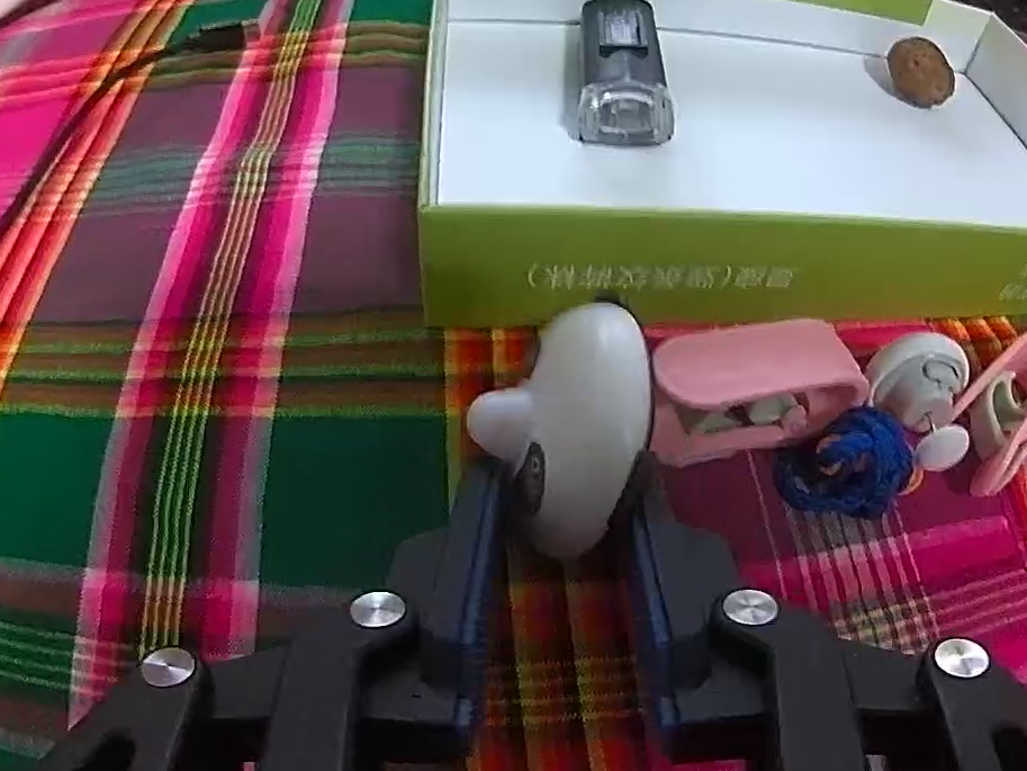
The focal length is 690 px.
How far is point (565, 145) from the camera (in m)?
0.196
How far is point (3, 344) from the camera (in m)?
0.134
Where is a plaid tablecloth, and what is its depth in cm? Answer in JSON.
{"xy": [110, 436], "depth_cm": 12.5}
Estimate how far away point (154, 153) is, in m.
0.184
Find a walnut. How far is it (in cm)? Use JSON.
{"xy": [918, 70], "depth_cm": 22.9}
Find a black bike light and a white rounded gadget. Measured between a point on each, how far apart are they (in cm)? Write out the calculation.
Black bike light: pixel (621, 74), depth ≈ 18.7 cm
White rounded gadget: pixel (588, 423), depth ≈ 10.9 cm
Offset across the image ≈ 8.3 cm
Depth offset = 18.7 - 10.9 = 7.8 cm
Straight-line distance = √(offset across the image² + depth offset²) = √(8.3² + 7.8²) = 11.4 cm
